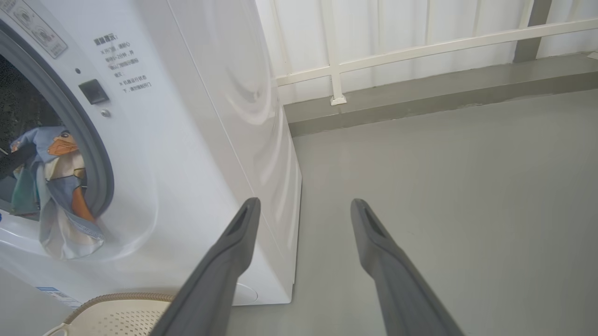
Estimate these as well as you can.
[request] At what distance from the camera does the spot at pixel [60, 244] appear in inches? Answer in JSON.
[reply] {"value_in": 12.8}
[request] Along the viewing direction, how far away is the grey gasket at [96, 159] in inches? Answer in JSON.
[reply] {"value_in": 11.0}
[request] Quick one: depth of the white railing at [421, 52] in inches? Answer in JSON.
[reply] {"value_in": 38.0}
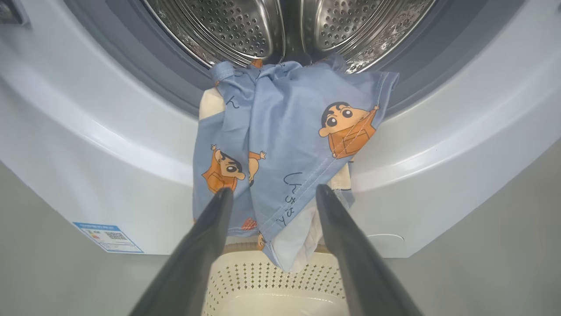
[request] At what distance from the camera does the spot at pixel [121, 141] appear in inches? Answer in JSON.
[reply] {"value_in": 8.5}
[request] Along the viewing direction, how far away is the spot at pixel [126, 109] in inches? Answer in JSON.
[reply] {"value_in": 7.8}
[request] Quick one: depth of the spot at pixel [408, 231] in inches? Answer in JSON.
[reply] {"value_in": 13.6}
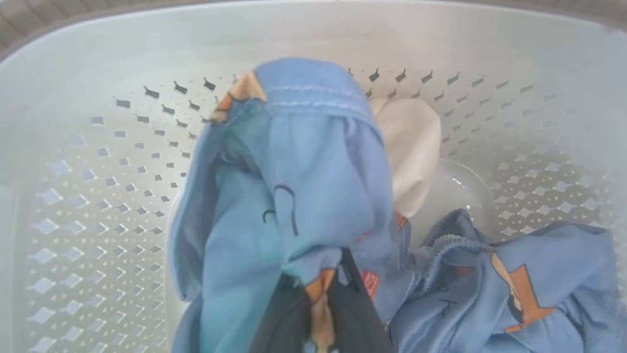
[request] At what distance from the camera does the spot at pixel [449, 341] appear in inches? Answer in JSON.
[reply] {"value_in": 5.6}
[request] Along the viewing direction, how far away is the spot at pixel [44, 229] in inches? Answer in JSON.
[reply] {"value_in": 5.4}
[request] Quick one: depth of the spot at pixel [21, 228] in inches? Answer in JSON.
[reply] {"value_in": 5.0}
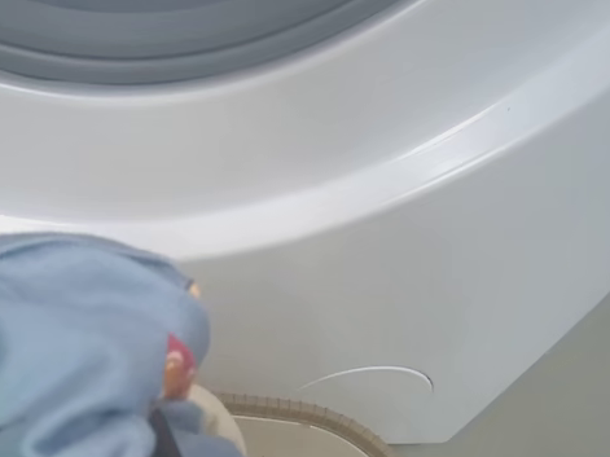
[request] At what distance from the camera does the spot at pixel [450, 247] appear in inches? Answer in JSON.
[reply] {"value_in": 13.6}
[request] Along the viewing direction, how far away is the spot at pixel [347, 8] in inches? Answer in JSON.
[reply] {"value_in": 10.4}
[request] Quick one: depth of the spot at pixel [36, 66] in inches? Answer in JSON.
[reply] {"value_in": 9.4}
